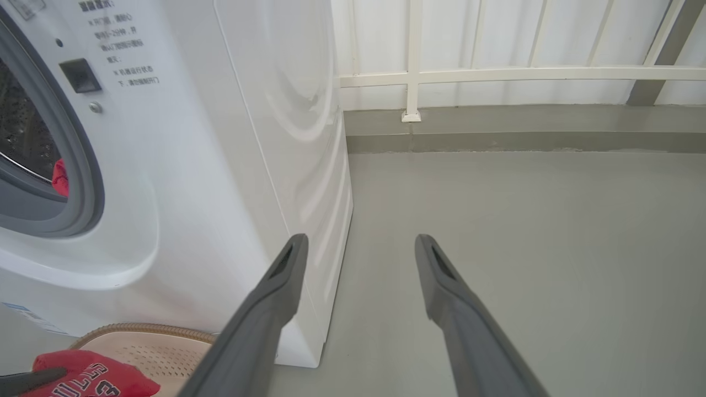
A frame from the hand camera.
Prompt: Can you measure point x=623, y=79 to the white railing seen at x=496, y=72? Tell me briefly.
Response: About 44 centimeters, straight-line.

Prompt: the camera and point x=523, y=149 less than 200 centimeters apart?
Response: Yes.

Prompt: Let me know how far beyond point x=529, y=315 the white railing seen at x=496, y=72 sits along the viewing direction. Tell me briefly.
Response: My estimate is 44 centimeters.

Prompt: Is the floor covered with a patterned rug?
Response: No, it's plain grey.

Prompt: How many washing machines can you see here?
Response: Just one.

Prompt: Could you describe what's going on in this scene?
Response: A gripper's two dark fingers reach over a plain grey floor, next to a white front-loading washing machine with something red inside. At the lower left, a red item with lettering is at a light-coloured basket with small holes. A pale railing runs along a low ledge at the back.

